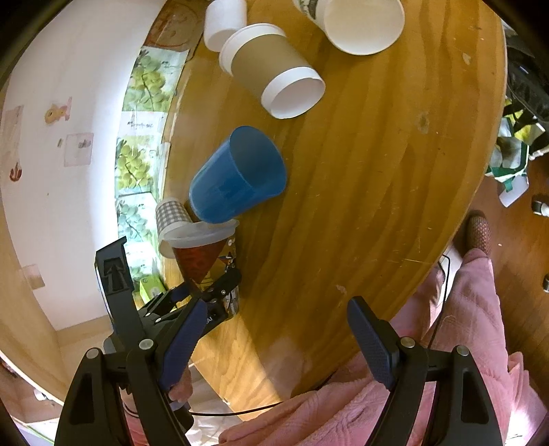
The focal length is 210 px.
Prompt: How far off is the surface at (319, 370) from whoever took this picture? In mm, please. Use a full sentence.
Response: The distance between the lens and the surface at (319, 370) is 217 mm.

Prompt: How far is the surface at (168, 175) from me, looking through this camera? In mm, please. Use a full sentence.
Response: Measured from the camera, the surface at (168, 175) is 374 mm away.

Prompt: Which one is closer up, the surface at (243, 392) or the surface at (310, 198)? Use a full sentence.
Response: Of the surface at (243, 392) and the surface at (310, 198), the one in front from the camera's view is the surface at (310, 198).

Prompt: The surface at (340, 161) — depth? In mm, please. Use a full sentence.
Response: The surface at (340, 161) appears at a camera distance of 159 mm.

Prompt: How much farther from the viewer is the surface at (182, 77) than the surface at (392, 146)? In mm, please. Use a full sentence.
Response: The depth of the surface at (182, 77) minus the depth of the surface at (392, 146) comes out to 170 mm.

